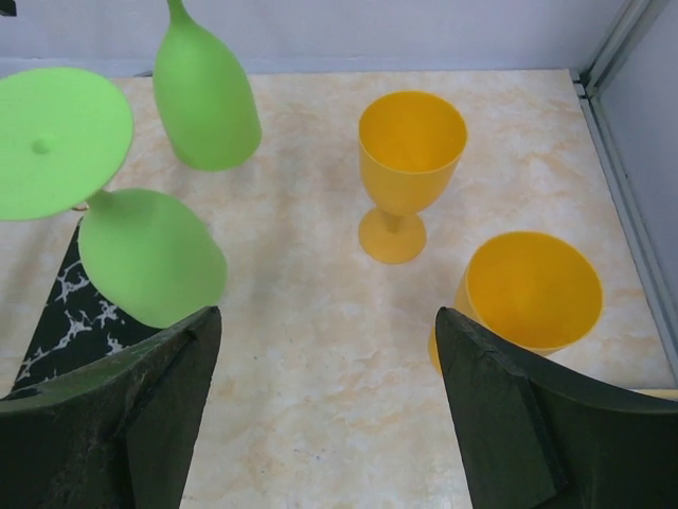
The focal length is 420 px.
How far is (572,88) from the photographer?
556 millimetres

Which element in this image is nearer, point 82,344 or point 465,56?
point 82,344

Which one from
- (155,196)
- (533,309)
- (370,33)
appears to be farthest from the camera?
(370,33)

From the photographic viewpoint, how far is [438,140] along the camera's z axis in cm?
35.4

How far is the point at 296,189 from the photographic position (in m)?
0.494

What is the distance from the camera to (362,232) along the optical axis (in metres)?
0.464

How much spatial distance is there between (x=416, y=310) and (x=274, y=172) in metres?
0.236

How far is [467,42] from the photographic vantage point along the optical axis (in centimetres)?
56.7

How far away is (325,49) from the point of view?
0.576 m

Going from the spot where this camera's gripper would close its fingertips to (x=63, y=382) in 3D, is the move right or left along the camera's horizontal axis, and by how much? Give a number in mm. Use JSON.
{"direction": "left", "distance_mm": 51}

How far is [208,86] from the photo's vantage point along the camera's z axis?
0.310 meters

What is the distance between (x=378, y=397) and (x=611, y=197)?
36.0 cm

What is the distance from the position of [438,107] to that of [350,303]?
20.6 cm

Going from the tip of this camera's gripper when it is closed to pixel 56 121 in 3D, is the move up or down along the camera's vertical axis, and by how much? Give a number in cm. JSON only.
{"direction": "up", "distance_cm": 7.8}

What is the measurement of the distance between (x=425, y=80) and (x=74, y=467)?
59.8 centimetres

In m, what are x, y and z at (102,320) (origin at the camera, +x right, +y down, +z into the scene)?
(-0.234, 0.062, 0.407)

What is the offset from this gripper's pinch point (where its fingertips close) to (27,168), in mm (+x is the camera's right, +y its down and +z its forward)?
(-121, -56, 15)

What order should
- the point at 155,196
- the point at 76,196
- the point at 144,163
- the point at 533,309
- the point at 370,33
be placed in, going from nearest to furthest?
the point at 76,196 < the point at 155,196 < the point at 533,309 < the point at 144,163 < the point at 370,33

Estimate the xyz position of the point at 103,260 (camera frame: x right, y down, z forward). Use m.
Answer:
(-0.133, 0.001, 0.232)

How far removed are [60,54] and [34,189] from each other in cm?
58.2

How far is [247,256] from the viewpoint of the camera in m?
0.457

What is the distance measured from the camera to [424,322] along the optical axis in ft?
1.379

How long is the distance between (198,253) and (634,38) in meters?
0.596

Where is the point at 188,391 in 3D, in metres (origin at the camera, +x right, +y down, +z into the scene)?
(-0.042, 0.037, 0.116)

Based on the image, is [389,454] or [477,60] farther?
[477,60]

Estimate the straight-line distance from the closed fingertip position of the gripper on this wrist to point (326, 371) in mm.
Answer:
268

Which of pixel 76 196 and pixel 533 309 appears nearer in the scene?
pixel 76 196
